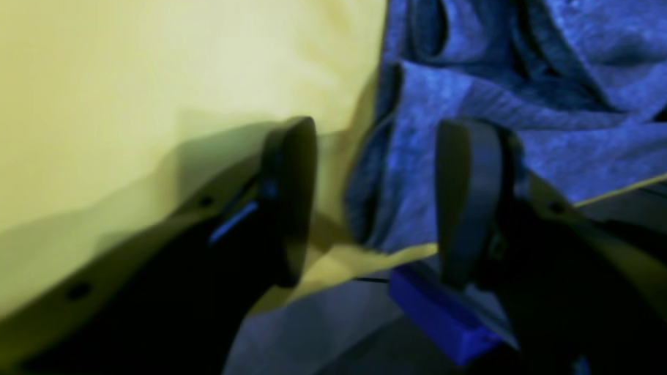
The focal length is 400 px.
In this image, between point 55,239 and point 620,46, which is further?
point 620,46

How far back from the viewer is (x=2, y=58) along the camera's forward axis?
0.091 meters

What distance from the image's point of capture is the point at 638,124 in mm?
196

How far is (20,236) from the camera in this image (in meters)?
0.105

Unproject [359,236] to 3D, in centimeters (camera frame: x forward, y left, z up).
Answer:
(14.0, -0.9, -1.7)

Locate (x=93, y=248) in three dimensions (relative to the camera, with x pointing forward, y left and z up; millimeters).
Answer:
(113, 61, -15)

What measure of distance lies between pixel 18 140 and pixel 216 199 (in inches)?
1.89

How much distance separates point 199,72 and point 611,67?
6.85 inches

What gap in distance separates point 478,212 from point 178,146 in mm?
80

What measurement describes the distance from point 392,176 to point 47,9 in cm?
9.3

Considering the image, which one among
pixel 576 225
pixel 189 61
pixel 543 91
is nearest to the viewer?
pixel 576 225

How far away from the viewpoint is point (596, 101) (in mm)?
167

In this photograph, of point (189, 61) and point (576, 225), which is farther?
point (189, 61)

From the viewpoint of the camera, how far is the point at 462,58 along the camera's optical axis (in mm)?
127

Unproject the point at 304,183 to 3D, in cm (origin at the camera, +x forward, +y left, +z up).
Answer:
(10.8, 0.7, 0.1)

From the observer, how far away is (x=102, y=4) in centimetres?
9.4

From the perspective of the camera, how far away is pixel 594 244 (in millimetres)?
64

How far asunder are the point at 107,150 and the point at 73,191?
1.3 centimetres

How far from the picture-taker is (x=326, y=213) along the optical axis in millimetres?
142

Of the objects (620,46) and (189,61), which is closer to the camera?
(189,61)

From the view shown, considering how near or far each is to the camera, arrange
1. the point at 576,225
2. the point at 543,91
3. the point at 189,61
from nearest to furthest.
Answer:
1. the point at 576,225
2. the point at 189,61
3. the point at 543,91

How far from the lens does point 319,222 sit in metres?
0.142
